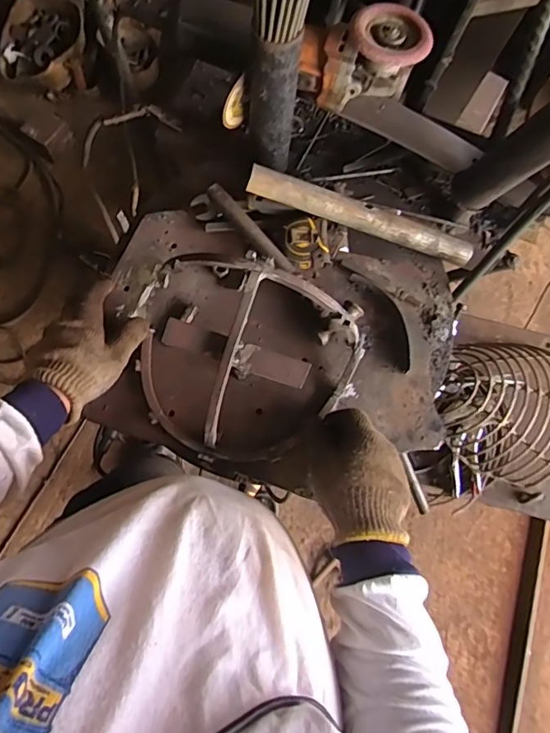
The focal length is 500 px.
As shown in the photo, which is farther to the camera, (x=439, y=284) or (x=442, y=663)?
(x=439, y=284)

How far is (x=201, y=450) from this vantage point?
1.734 ft

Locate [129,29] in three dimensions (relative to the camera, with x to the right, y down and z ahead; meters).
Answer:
(-0.431, -0.997, 1.398)

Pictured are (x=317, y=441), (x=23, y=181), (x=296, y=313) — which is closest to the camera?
(x=317, y=441)

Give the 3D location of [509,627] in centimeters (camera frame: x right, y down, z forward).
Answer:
(55.5, 61.9, 123.4)

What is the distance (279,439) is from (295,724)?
11.63 inches

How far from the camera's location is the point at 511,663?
4.018ft

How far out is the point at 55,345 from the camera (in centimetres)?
50.7

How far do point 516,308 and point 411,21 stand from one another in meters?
1.065

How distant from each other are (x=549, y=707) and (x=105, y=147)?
181.4 centimetres

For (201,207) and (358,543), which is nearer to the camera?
(358,543)

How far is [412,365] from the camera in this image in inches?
22.24

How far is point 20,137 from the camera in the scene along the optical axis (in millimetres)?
1437

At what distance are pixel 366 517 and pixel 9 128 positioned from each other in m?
1.567

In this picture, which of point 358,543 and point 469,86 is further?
point 469,86

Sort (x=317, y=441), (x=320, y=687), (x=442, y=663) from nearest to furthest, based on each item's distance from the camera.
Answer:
1. (x=320, y=687)
2. (x=442, y=663)
3. (x=317, y=441)

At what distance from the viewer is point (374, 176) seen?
65.8 cm

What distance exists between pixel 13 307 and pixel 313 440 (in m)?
1.165

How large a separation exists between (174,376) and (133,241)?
0.592ft

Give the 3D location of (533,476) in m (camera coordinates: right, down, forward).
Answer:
(0.406, 0.171, 0.807)

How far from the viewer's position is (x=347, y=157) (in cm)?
65.0

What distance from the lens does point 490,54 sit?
71.5cm

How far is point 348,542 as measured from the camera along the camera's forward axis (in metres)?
0.444
